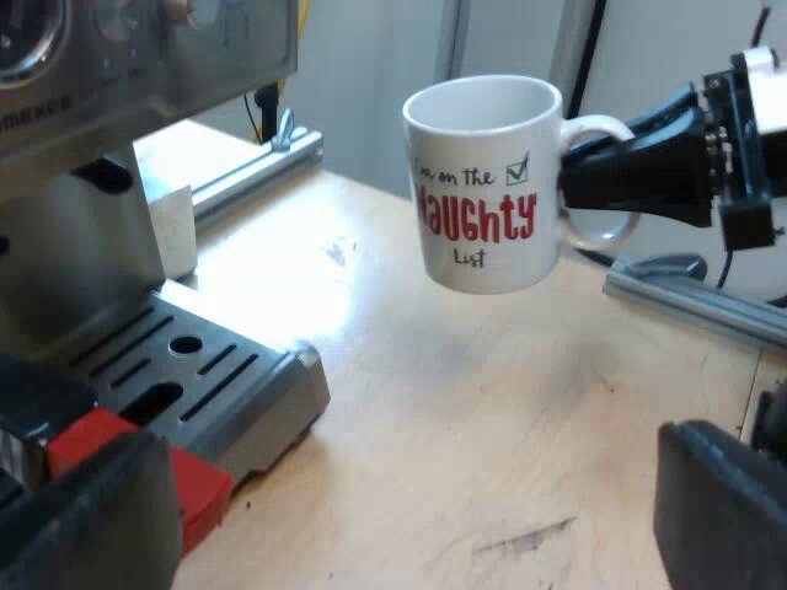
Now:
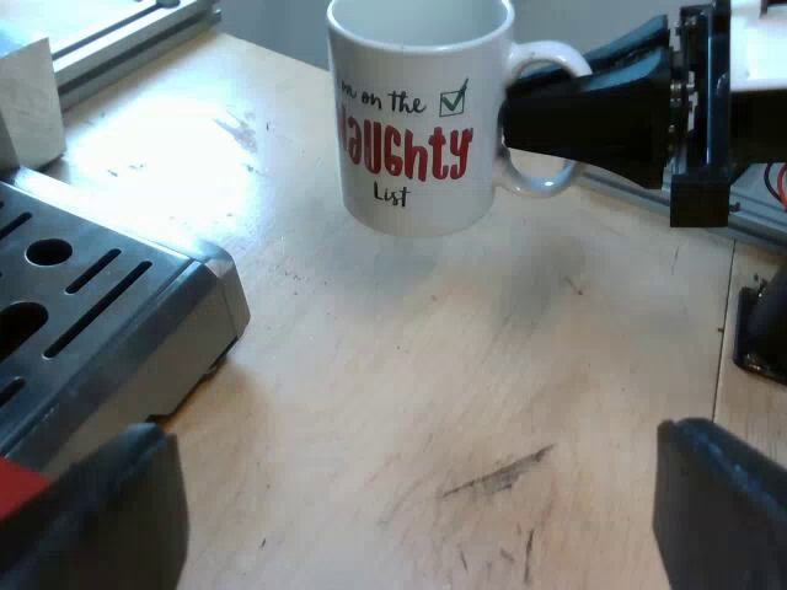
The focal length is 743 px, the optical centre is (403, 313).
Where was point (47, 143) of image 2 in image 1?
[185, 260]
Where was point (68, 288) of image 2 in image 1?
[198, 371]
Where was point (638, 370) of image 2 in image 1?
hidden
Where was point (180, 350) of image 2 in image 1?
[275, 421]
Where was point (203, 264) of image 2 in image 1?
[296, 357]
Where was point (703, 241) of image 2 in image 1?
[731, 350]
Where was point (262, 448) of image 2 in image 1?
[334, 503]
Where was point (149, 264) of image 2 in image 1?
[256, 356]
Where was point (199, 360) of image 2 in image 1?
[289, 431]
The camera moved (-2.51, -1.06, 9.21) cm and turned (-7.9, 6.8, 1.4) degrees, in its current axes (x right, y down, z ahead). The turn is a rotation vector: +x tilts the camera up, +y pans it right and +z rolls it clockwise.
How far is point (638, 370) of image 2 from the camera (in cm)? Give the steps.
Match in image 1: hidden, so can't triangulate
Estimated depth ≈ 42.6 cm
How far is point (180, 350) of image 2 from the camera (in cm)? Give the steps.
Match in image 1: (275, 421)
Lens distortion: small
Without the rotation = (275, 421) rotated by (7.9, -6.8, -1.4) degrees = (185, 323)
Shift in y = 323 - 350 = -27 px
Pixels from centre = 323 - 313 = 10 px
Depth = (focal length * move down - pixels from centre * move ahead) / shift = (743 * (-1.06) - 10 * 9.21) / (-27) = (-787.58 - 92.1) / (-27) = -879.68 / (-27) = 32.6 cm
